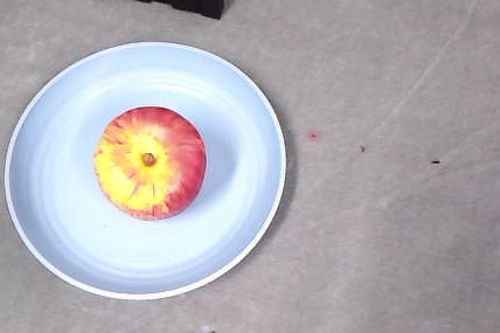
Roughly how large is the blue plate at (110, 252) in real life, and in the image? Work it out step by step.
Physical size ≈ 19.7 cm
Edges: (6, 170), (284, 170)
Size in the image = 284 - 6 = 278 px
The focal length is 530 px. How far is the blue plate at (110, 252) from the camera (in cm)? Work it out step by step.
Depth = focal length * physical size / size in the image = 530 * 19.7 / 278 = 37.6 cm
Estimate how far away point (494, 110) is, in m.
0.398
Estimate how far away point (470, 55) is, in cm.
41.3
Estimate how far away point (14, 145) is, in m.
0.381
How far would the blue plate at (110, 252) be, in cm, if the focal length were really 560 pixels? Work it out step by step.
Depth = focal length * physical size / size in the image = 560 * 19.7 / 278 = 39.7 cm
